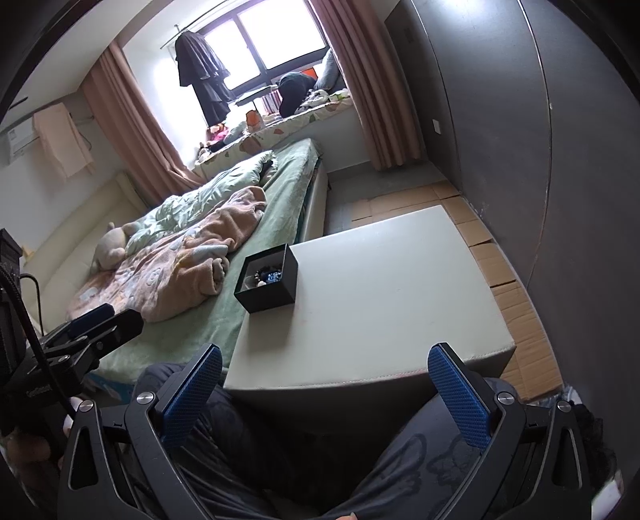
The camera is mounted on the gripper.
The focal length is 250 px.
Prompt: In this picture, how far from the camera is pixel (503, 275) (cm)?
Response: 75.3 cm

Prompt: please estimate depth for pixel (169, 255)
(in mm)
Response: 705 mm

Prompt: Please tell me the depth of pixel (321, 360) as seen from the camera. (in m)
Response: 0.334 m

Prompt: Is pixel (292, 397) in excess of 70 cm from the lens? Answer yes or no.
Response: no

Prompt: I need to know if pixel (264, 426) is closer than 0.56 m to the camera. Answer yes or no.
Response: yes

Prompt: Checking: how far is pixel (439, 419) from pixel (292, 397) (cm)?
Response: 20.6 cm

